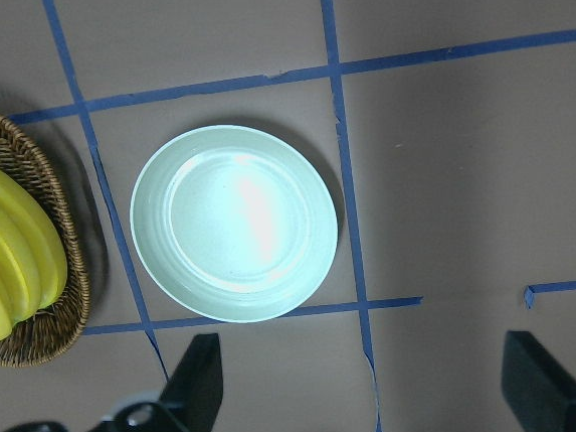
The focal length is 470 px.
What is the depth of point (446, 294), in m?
0.483
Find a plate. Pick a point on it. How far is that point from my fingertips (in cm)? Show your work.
Where the fingertips would meet: at (361, 342), depth ≈ 15.9 cm
Plate: at (233, 222), depth ≈ 45.9 cm
Forward = object depth − fingertip depth = 45.9 − 15.9 = 30.0 cm
Right of the fingertips ≈ -10.3 cm
Down from the fingertips ≈ -4.5 cm
Distance = √(forward² + right² + down²) = √(30.0² + (-10.3)² + (-4.5)²) = 32.0 cm
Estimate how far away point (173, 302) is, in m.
0.502
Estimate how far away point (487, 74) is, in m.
0.407
